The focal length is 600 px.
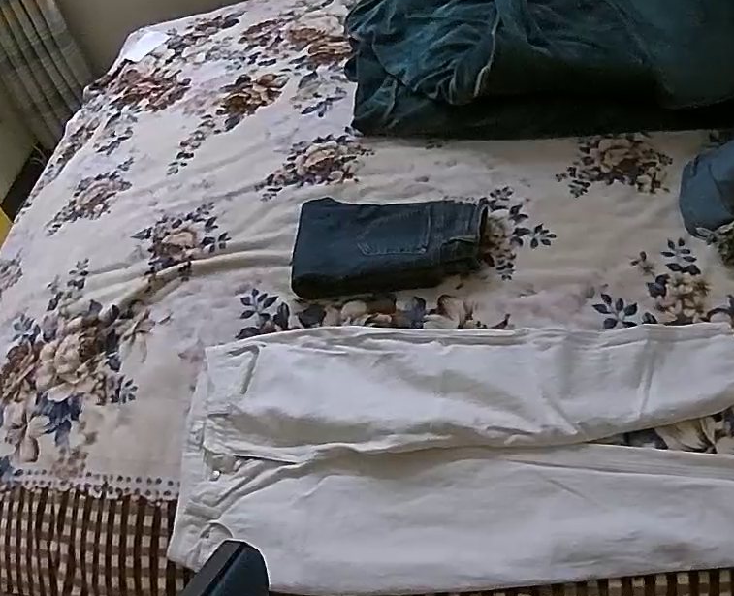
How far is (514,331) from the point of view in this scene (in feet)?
2.75

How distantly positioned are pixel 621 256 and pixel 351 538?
0.60 metres

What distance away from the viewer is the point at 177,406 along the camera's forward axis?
90.4 cm

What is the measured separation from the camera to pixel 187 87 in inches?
58.82

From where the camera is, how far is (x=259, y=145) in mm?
1257

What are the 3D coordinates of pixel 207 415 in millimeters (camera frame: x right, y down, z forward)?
(-244, 166, 863)

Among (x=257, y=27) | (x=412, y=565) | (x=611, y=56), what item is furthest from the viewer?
(x=257, y=27)

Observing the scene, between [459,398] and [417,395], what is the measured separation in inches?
2.23

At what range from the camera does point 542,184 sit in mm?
1026

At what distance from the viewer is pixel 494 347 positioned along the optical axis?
2.709ft

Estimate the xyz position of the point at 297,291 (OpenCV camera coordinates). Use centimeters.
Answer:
(-11.5, -1.2, 97.7)

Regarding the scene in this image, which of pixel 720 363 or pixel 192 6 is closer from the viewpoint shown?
pixel 720 363

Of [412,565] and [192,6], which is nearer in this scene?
[412,565]

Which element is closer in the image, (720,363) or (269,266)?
(720,363)

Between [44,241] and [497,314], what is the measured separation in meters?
1.06

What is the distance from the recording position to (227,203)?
116.5cm

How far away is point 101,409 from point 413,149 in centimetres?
73.9

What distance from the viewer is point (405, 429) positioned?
75.9 cm

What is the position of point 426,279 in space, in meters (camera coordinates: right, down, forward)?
(0.092, -0.029, 0.939)

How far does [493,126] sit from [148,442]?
825 mm

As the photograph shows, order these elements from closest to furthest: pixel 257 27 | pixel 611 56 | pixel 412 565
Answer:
pixel 412 565 → pixel 611 56 → pixel 257 27

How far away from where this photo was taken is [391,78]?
4.030 ft

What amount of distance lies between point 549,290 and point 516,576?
44.4cm
